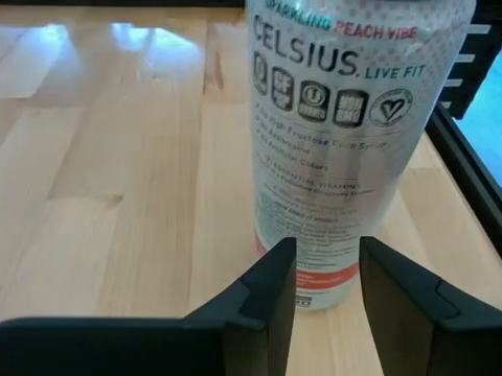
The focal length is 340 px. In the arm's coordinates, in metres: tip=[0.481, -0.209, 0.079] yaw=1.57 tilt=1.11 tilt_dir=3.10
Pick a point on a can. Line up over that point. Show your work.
Can: at (352, 57)
Going straight down, the gripper lands at: (301, 342)
Offset right in the image ≈ -0.002 m
Offset up in the image ≈ 0.015 m
Image right, in the arm's axes = (cos(yaw), sin(yaw)) = (cos(1.57), sin(1.57)) = (0.001, 1.000)
Image up, in the arm's axes = (-sin(yaw), cos(yaw)) = (-1.000, 0.001)
Move = offset right × image right + offset up × image up = -0.002 × (0.001, 1.000) + 0.015 × (-1.000, 0.001) = (-0.015, -0.002) m
New position = tip + move = (0.481, -0.209) + (-0.015, -0.002) = (0.466, -0.211) m
Length of the move = √((-0.015)² + (-0.002)²) = 0.015 m
Lined up to begin with (within 0.02 m)? 0.015 < 0.02, so yes
